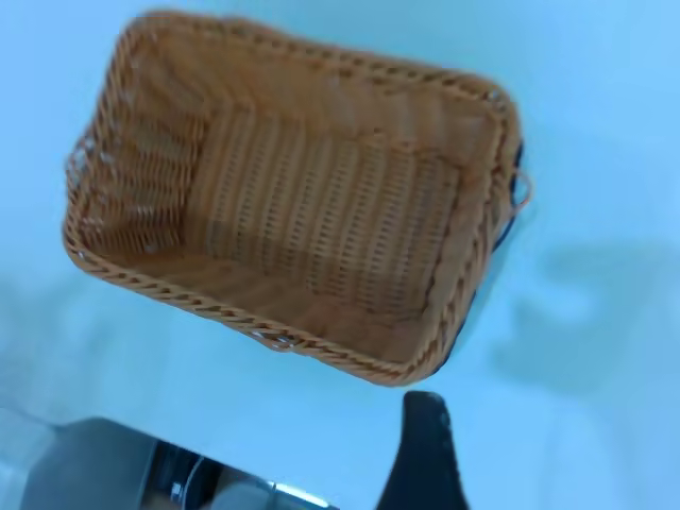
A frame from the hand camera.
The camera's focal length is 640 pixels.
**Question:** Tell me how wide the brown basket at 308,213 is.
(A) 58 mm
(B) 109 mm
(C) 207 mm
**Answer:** (C)

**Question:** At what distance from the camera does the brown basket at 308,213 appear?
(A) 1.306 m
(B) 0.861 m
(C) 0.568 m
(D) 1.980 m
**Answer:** (C)

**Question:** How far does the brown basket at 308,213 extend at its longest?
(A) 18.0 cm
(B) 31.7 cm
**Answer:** (B)

